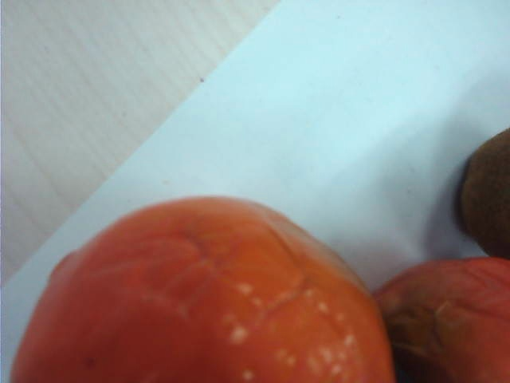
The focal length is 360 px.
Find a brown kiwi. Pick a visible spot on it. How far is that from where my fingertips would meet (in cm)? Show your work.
Where the fingertips would meet: at (225, 331), depth ≈ 9.6 cm
Brown kiwi: at (489, 192), depth ≈ 13.4 cm
Forward = object depth - fingertip depth = 13.4 - 9.6 = 3.8 cm
Right of the fingertips ≈ 9.4 cm
Down from the fingertips ≈ -3.6 cm
Distance = sqrt(forward^2 + right^2 + down^2) = sqrt(3.8^2 + 9.4^2 + (-3.6)^2) = 10.8 cm
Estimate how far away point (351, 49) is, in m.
0.134
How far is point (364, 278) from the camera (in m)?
0.145
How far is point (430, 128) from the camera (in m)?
0.149
